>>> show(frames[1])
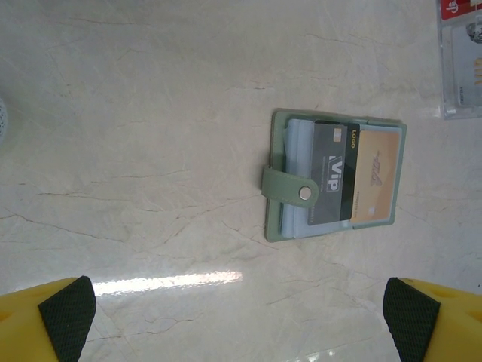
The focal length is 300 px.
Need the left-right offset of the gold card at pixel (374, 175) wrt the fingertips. 13.1 centimetres to the right
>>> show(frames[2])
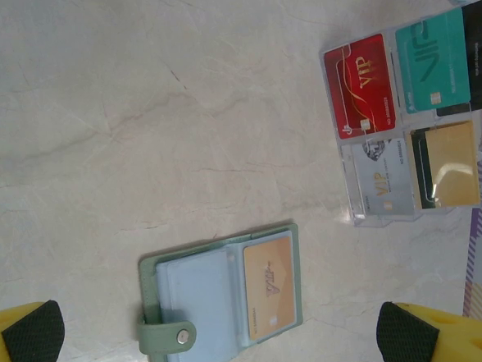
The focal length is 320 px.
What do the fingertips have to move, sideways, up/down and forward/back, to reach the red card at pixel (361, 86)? 14.6 centimetres to the right, 3.2 centimetres up, 27.1 centimetres forward
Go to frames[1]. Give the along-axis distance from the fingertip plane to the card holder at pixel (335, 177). 16.0 centimetres
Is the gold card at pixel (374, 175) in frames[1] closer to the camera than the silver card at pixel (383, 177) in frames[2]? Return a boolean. True
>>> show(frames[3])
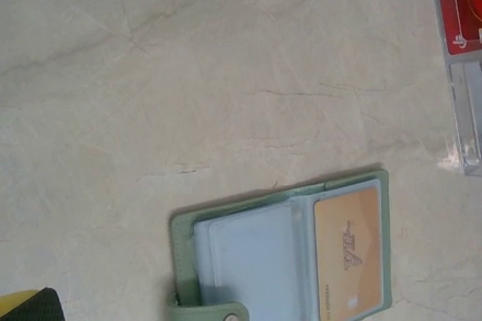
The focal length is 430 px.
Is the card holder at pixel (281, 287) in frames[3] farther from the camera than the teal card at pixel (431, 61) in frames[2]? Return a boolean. False
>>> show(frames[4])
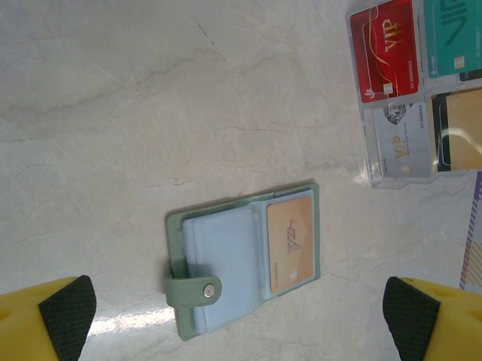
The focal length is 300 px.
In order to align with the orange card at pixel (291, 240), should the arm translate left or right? Right
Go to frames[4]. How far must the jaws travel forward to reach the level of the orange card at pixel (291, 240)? 16.0 centimetres
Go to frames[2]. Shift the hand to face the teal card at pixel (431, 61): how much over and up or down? 21.1 centimetres to the right, 5.5 centimetres up
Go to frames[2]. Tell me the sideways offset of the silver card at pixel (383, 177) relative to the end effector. 18.0 centimetres to the right
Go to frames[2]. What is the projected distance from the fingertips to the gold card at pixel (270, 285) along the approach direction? 16.1 centimetres
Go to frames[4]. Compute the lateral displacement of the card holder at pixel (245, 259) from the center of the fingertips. 0.7 centimetres to the right
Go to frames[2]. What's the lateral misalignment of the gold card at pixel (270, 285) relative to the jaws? 4.8 centimetres to the right
